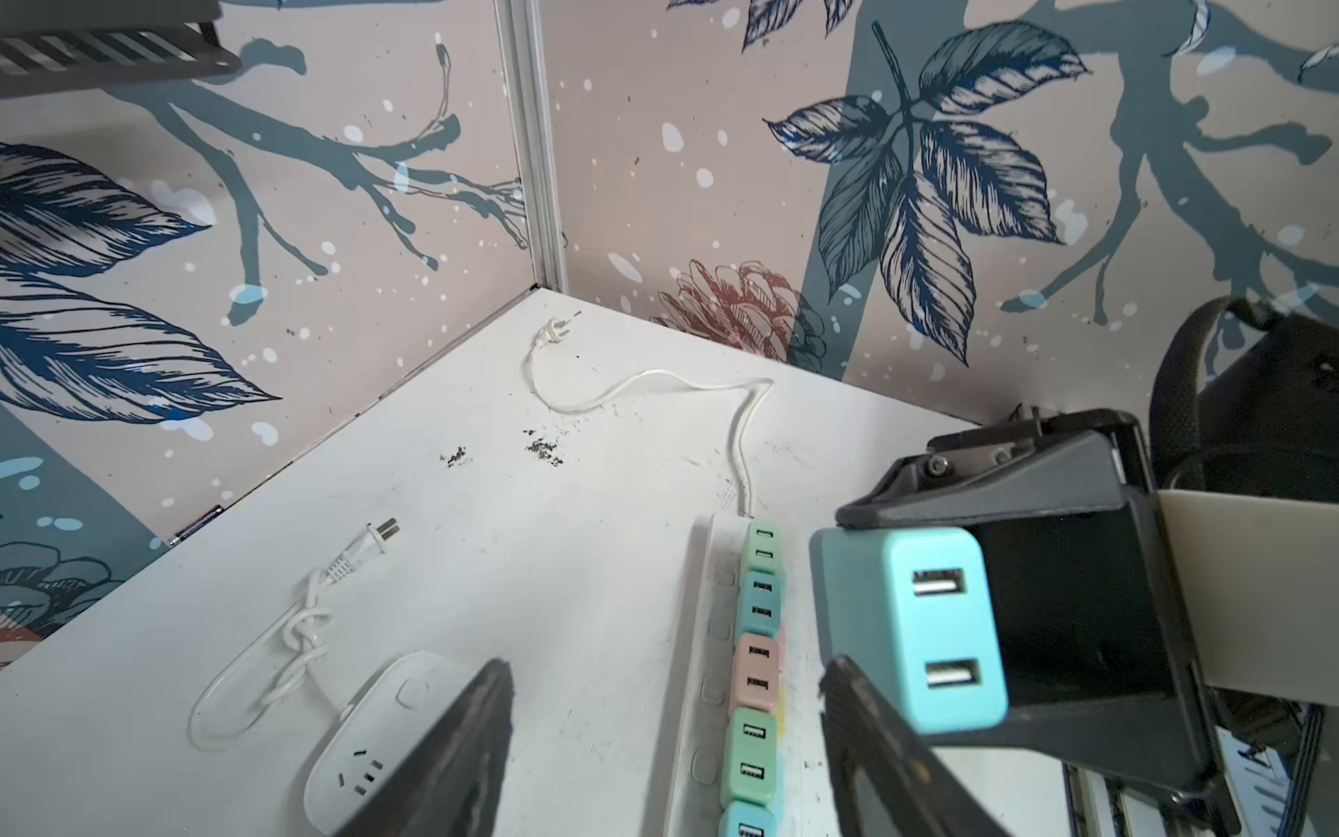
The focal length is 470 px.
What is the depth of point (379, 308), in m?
0.573
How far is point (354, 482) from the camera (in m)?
0.475
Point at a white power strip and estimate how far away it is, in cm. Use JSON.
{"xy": [420, 684], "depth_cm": 32.7}
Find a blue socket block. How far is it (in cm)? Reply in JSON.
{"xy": [899, 582], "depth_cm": 10.7}
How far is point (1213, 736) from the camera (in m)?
0.128
